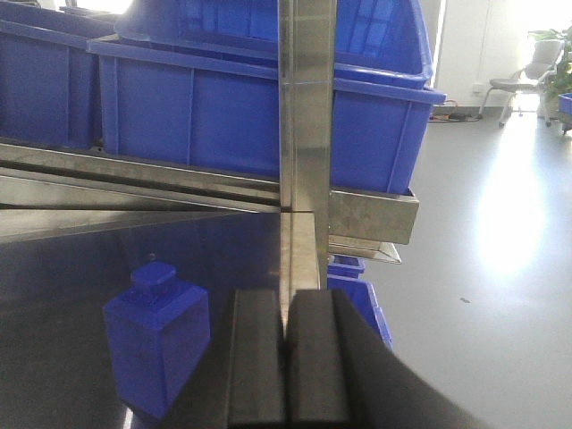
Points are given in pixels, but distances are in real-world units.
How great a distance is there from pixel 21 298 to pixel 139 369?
195mm

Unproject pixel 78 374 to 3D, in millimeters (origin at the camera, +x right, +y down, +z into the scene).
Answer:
(-143, 120, 306)

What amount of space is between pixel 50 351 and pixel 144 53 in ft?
1.25

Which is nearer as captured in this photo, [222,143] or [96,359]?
[96,359]

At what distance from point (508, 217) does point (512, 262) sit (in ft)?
1.77

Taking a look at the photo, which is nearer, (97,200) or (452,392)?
(97,200)

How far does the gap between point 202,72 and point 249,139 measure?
0.11m

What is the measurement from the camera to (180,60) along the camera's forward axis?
0.56 m

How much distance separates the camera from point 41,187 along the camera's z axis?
1.895 ft

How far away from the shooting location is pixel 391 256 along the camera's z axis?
0.66m

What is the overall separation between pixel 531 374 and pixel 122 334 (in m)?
1.43

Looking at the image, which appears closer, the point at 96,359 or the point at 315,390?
the point at 315,390

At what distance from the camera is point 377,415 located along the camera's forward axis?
69 millimetres

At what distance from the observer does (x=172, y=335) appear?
0.825 feet

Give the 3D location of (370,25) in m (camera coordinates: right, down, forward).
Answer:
(0.159, -0.329, 0.838)

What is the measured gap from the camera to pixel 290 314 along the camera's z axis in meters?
0.11

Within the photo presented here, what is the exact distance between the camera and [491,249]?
2.10m

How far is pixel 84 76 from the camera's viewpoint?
0.64 metres

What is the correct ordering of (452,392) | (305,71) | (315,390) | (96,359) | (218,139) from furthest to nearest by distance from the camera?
(452,392)
(218,139)
(305,71)
(96,359)
(315,390)

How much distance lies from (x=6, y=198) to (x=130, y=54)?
0.25 m

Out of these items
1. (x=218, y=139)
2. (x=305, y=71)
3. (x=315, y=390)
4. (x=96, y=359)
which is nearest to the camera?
(x=315, y=390)

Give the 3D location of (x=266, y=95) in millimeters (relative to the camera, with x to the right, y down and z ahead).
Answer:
(-25, -137, 578)

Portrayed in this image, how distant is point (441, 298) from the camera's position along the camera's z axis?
5.672 ft
